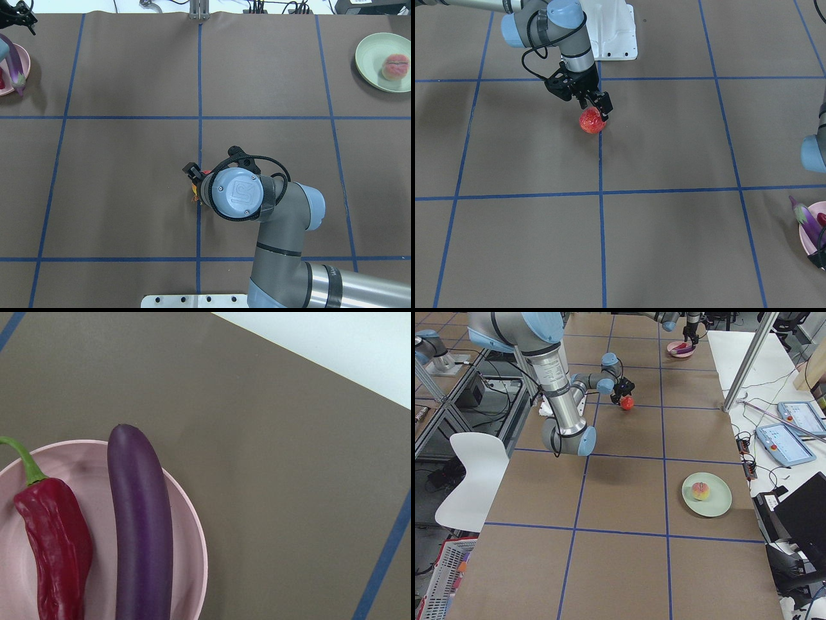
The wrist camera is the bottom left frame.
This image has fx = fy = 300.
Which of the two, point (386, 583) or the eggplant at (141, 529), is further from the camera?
point (386, 583)
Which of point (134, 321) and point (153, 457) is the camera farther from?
point (134, 321)
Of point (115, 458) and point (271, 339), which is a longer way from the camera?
point (271, 339)
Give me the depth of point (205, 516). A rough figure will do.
26cm
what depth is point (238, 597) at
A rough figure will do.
25cm
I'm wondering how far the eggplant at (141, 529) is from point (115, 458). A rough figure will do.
5cm
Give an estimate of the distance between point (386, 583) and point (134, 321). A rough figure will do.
33cm
